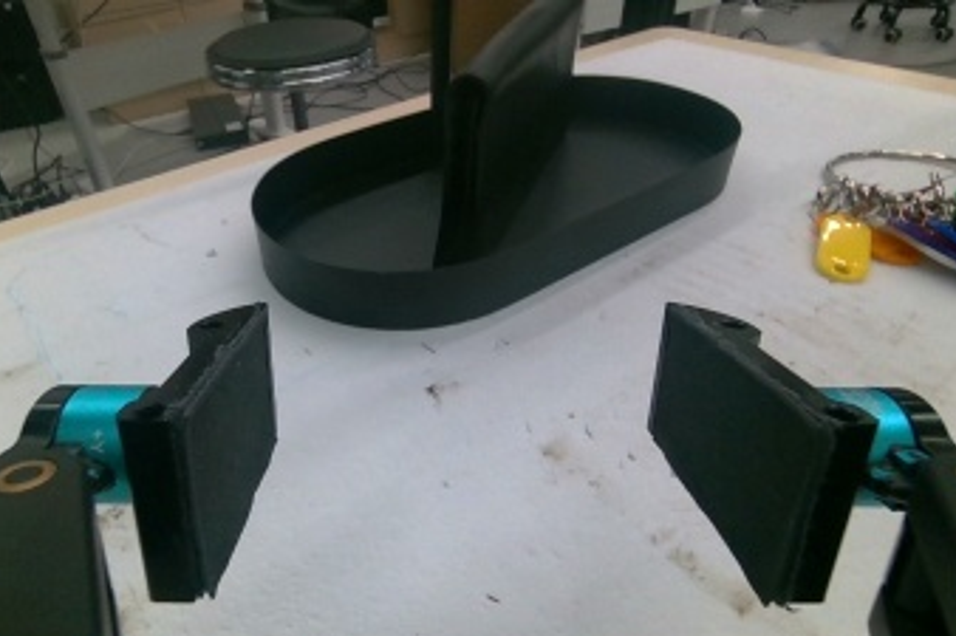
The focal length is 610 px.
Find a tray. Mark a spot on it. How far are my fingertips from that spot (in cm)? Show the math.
Where the fingertips would meet: pixel (466, 373), depth ≈ 11.2 cm
Tray: pixel (601, 213), depth ≈ 27.8 cm
Ahead = object depth - fingertip depth = 27.8 - 11.2 = 16.6 cm
Right of the fingertips ≈ 7.7 cm
Down from the fingertips ≈ -6.3 cm
Distance = √(ahead² + right² + down²) = √(16.6² + 7.7² + (-6.3)²) = 19.4 cm
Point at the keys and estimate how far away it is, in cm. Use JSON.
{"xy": [909, 219], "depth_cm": 28.6}
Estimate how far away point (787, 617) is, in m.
0.161
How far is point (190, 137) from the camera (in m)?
2.098
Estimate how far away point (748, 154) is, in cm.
38.6
